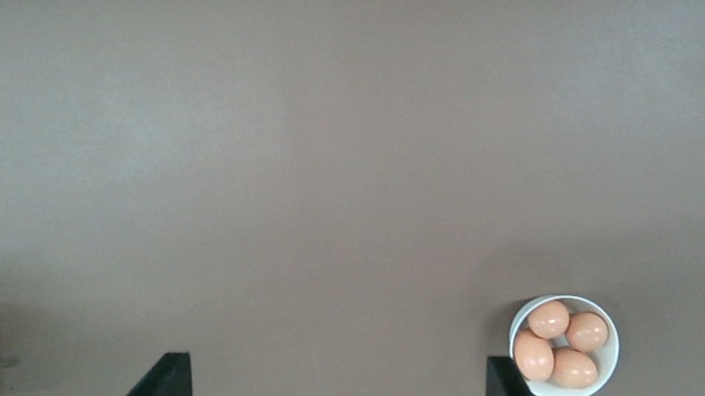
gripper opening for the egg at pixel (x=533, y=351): 3.9 centimetres
